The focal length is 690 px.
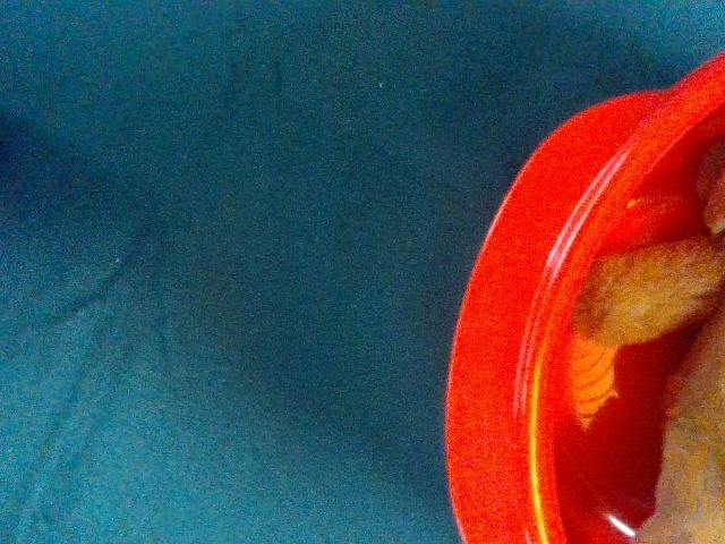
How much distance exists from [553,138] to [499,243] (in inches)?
0.93

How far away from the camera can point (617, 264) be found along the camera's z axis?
0.208 metres

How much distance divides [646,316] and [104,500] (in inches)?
7.29

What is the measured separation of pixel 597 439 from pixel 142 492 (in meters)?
0.152

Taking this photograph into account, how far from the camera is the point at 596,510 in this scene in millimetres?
225

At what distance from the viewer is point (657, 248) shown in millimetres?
210

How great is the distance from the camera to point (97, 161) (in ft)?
0.769

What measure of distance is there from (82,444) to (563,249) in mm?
180

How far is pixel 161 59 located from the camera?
0.234 m

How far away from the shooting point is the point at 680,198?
222 millimetres

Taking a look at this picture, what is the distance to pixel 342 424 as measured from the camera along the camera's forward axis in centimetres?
23.3

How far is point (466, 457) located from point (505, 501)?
0.42 inches

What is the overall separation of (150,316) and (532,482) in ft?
0.490

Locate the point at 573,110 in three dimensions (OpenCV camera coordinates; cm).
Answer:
(7.0, -5.4, 23.1)

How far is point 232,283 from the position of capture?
0.234 m

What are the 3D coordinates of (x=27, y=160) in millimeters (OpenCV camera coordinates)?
(-113, -38, 235)

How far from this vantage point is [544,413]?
13.2 cm

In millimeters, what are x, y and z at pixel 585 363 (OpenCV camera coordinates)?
(71, 29, 222)
